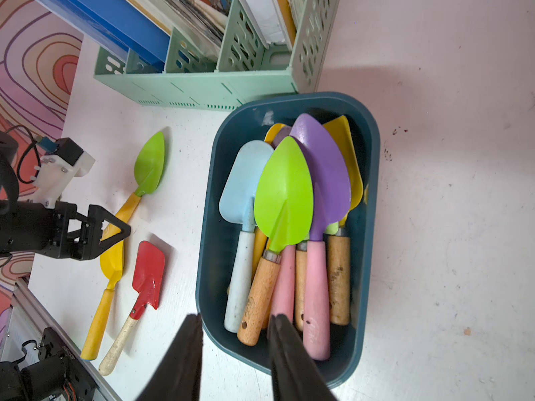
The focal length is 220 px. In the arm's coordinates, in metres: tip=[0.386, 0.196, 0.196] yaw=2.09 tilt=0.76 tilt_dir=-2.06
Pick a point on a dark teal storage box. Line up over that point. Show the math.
Dark teal storage box: pixel (247, 123)
Spot straight below the gripper: (307, 277)
Offset right in the image ≈ -0.058 m
Offset up in the image ≈ 0.158 m
Image right, in the arm's axes = (cos(yaw), sin(yaw)) = (cos(2.09), sin(2.09)) = (-0.496, 0.868)
Image up, in the arm's axes = (-sin(yaw), cos(yaw)) = (-0.868, -0.496)
Move = offset right · image right + offset up · image up = -0.058 · (-0.496, 0.868) + 0.158 · (-0.868, -0.496) = (-0.108, -0.129) m
Goal = tip + move = (0.386, 0.196) + (-0.108, -0.129) = (0.278, 0.067) m
Length of the move = √((-0.108)² + (-0.129)²) = 0.168 m
Lined up before moving (within 0.02 m)? 0.168 ≥ 0.02, so no
